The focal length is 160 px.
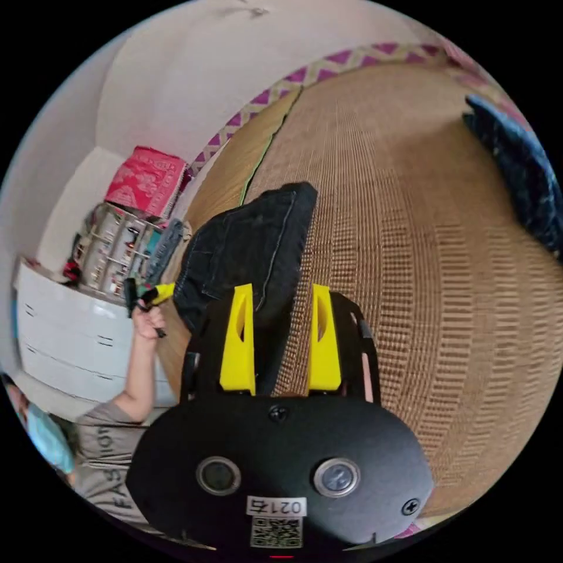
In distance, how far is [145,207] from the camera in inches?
103.83

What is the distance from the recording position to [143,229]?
9.780ft

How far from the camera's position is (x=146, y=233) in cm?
308.1

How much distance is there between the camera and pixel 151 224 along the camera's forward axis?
10.061 feet

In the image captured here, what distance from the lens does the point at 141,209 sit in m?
2.60

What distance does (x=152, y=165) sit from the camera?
2.51 m

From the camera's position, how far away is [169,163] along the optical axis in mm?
2738

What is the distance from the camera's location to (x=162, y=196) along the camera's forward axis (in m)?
2.82
